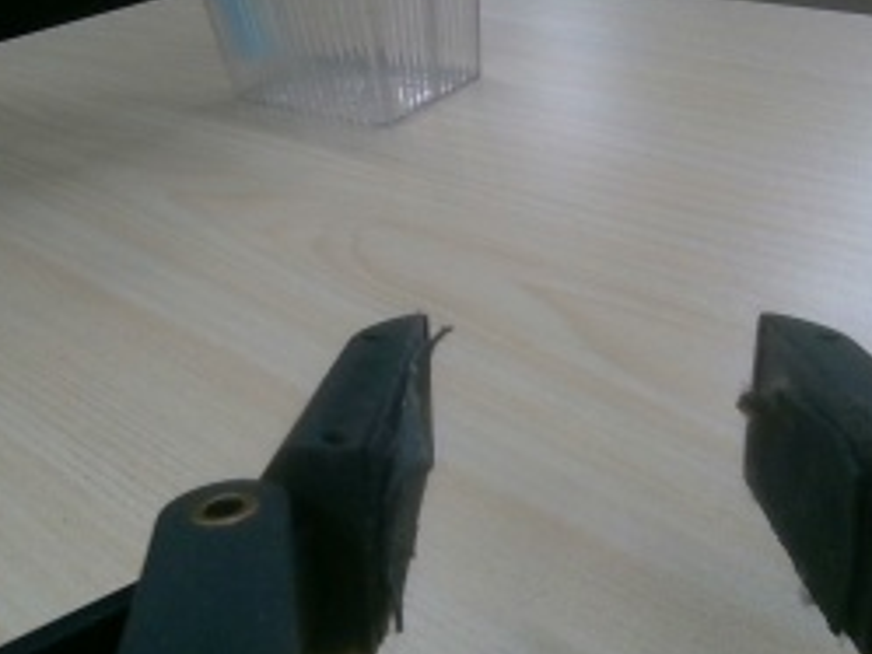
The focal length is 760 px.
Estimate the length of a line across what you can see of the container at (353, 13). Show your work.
Physical size: about 12.1 cm
Opposite edges: (211, 13), (478, 13)
Size in pixels = 478 - 211 = 267 px
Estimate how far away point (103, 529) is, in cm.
17.0
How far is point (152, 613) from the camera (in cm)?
5.3
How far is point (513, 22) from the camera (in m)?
0.457
